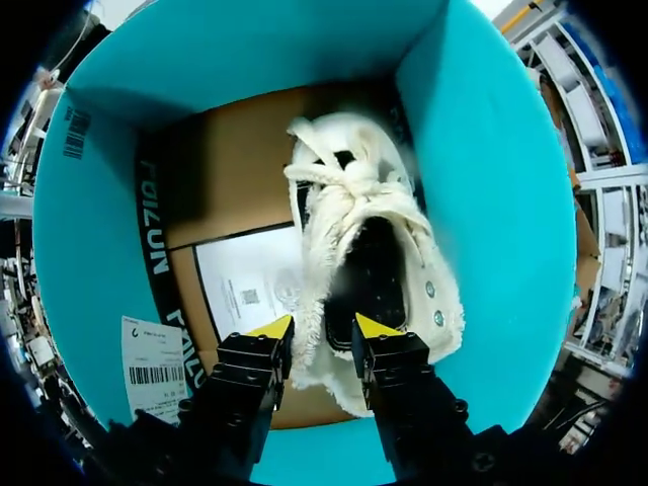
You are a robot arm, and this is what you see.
Distance of the white sneaker near 375,254 from the lens, in millimetres? No need to be exact. Don't use digits. One hundred twenty-eight millimetres
Tell me the distance from the camera to the point at 483,207. Give it in millimetres. No need to be exact. Don't use digits. One hundred two millimetres
Now find how far the point at 492,250 is from the white sneaker near 375,254. Give it in millimetres. No need to be exact. Don't use digits. Seventy-five millimetres
Guess how far the point at 367,125 is from the lens. Give it in millimetres. No need to be exact. Don't use digits. One hundred thirteen millimetres
how much deeper in the frame is the point at 145,189 than the point at 319,218
Give it in millimetres. No need to be exact. Don't use digits. Forty-one millimetres
Check which of the point at 492,250 and the point at 270,96 is farther from the camera. The point at 270,96
Camera distance of the point at 432,252, in millimetres? No need to be exact. Don't use digits. One hundred two millimetres
